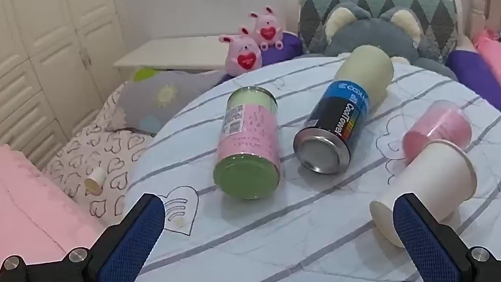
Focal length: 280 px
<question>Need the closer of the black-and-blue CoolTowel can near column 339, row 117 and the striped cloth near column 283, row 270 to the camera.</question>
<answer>the striped cloth</answer>
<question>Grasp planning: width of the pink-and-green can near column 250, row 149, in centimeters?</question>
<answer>approximately 6.2 centimeters</answer>
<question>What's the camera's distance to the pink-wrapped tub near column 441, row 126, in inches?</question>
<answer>approximately 10.4 inches</answer>
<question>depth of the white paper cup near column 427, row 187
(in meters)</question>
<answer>approximately 0.200 meters</answer>
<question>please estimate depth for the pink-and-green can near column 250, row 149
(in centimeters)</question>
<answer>approximately 25.7 centimeters</answer>
